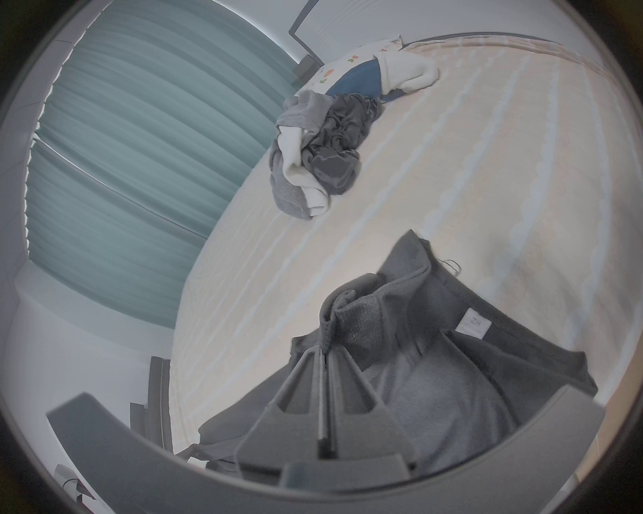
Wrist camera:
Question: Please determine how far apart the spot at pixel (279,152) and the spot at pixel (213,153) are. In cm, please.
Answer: Roughly 127.0 centimeters.

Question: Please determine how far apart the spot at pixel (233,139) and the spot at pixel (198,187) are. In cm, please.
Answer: Roughly 48.6 centimeters.

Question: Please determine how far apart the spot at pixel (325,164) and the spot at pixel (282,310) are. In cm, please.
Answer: Roughly 22.9 centimeters.

